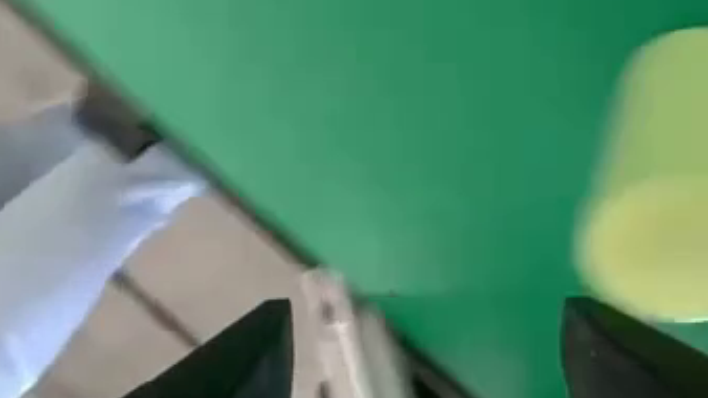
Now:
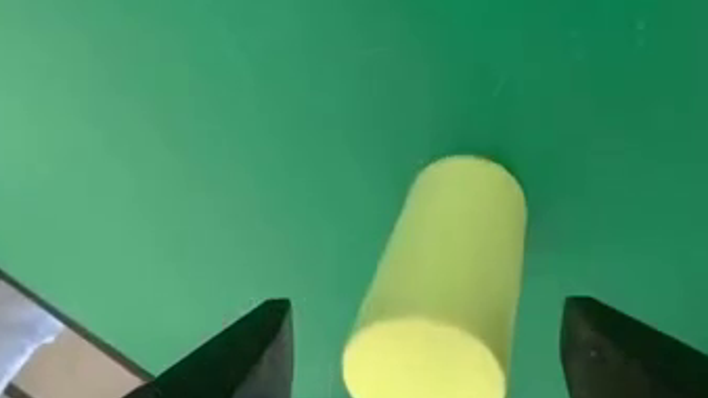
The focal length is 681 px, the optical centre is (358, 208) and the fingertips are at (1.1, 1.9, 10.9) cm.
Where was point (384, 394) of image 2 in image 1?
[635, 267]
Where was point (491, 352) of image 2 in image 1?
out of view
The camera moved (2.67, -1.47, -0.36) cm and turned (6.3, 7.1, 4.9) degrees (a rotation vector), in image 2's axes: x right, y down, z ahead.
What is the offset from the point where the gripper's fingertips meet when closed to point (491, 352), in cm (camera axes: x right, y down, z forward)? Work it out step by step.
Match in image 1: out of view, so can't triangulate
Depth ≈ 11.6 cm
Right of the camera = (x − centre x) × depth / focal length = (491 − 358) × 11.6 / 681 = 2.3 cm
Down from the camera = (y − centre y) × depth / focal length = (352 − 208) × 11.6 / 681 = 2.5 cm
From the fingertips = (right, down, depth) − fingertips = (2.3, 2.5, 11.6) − (1.1, 1.9, 10.9) = (1.2, 0.6, 0.7) cm
Between the fingers? yes
